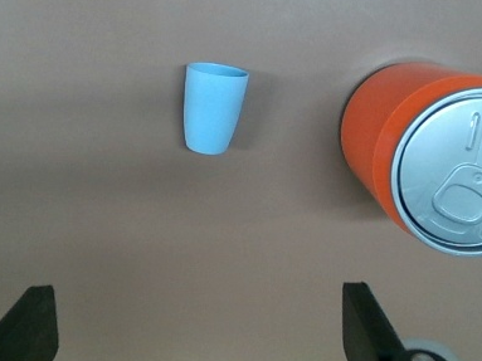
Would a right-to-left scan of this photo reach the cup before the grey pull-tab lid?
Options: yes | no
no
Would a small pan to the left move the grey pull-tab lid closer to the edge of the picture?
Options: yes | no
yes
